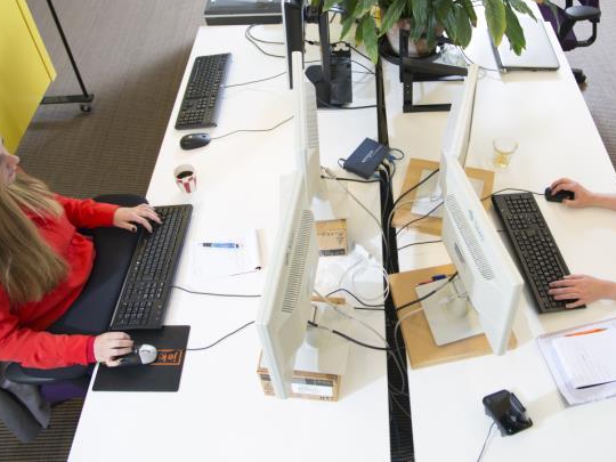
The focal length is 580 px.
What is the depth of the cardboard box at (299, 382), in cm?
144.0
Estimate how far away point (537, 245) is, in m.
1.763
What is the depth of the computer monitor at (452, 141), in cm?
149.5
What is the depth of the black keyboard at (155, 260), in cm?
171.0
